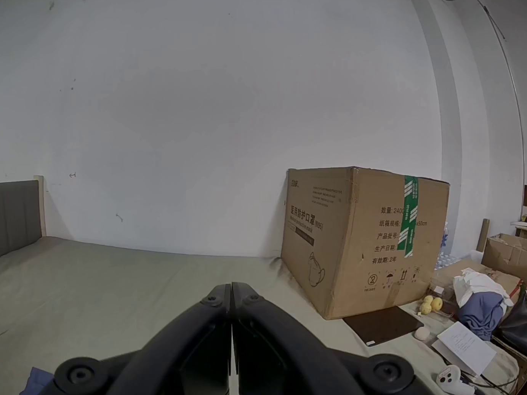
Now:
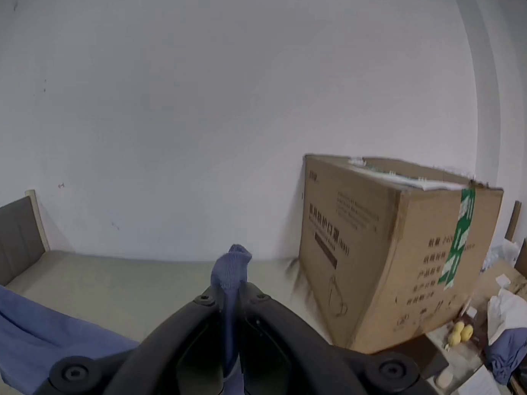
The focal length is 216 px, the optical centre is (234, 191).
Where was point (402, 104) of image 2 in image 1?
[369, 133]
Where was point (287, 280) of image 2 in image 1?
[271, 270]
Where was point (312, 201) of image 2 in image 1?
[293, 203]
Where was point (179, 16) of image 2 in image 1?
[199, 49]
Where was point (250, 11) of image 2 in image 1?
[254, 53]
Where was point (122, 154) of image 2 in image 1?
[137, 153]
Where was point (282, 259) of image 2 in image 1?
[266, 257]
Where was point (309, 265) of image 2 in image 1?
[290, 259]
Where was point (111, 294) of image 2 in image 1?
[112, 270]
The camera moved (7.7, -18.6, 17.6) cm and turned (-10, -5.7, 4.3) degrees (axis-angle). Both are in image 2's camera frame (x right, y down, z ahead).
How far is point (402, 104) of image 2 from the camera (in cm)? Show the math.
Same point in image 1: (369, 133)
Lens distortion: too large to triangulate
Estimated depth ~ 81.9 cm
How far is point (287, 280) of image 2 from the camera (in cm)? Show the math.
Same point in image 1: (271, 270)
Lens distortion: too large to triangulate
Estimated depth ~ 84.3 cm
